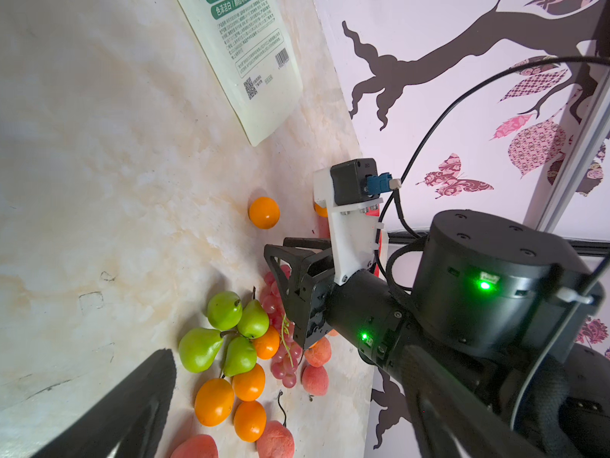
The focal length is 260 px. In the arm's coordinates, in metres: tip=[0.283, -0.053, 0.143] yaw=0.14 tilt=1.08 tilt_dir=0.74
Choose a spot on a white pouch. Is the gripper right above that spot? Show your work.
White pouch: at (240, 29)
Going straight down, the gripper lands at: (109, 310)
Error right in the image ≈ 0.098 m
Error up in the image ≈ 0.232 m
Image right, in the arm's axes = (cos(yaw), sin(yaw)) = (cos(0.14), sin(0.14)) = (0.990, 0.140)
Image up, in the arm's axes = (-sin(yaw), cos(yaw)) = (-0.140, 0.990)
Move = error right * image right + error up * image up = 0.098 * (0.990, 0.140) + 0.232 * (-0.140, 0.990) = (0.065, 0.243) m
New position = tip + move = (0.283, -0.053) + (0.065, 0.243) = (0.348, 0.190) m
Distance to move = sqrt(0.065^2 + 0.243^2) = 0.252 m
Lined up (within 0.02 m)? 0.252 >= 0.02, so no
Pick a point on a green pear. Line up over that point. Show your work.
Green pear: at (199, 345)
Going straight down, the gripper lands at: (109, 310)
Error right in the image ≈ 0.054 m
Error up in the image ≈ -0.035 m
Image right, in the arm's axes = (cos(yaw), sin(yaw)) = (cos(0.14), sin(0.14)) = (0.990, 0.140)
Image up, in the arm's axes = (-sin(yaw), cos(yaw)) = (-0.140, 0.990)
Move = error right * image right + error up * image up = 0.054 * (0.990, 0.140) + (-0.035) * (-0.140, 0.990) = (0.058, -0.027) m
New position = tip + move = (0.283, -0.053) + (0.058, -0.027) = (0.341, -0.080) m
Distance to move = sqrt(0.058^2 + (-0.027)^2) = 0.064 m
Lined up before the move (within 0.02 m)? 0.064 >= 0.02, so no
